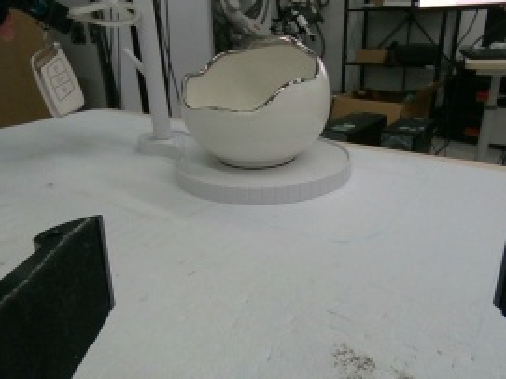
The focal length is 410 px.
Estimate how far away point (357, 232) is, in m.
0.278
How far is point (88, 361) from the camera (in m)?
0.180
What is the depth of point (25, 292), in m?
0.063
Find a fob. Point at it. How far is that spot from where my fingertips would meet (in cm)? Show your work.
Where the fingertips would meet: pixel (291, 237), depth ≈ 11.2 cm
Fob: pixel (56, 79), depth ≈ 39.1 cm
Ahead = object depth - fingertip depth = 39.1 - 11.2 = 27.9 cm
Right of the fingertips ≈ -20.4 cm
Down from the fingertips ≈ -13.7 cm
Straight-line distance = √(ahead² + right² + down²) = √(27.9² + (-20.4)² + (-13.7)²) = 37.2 cm
